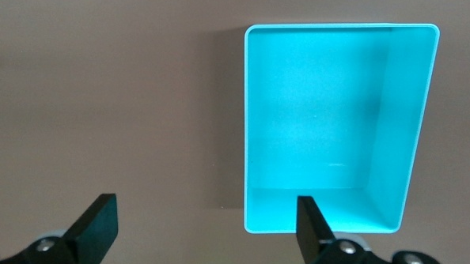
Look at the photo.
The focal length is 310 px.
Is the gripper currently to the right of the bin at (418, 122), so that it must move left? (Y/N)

N

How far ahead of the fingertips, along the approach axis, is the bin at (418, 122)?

approximately 250 mm

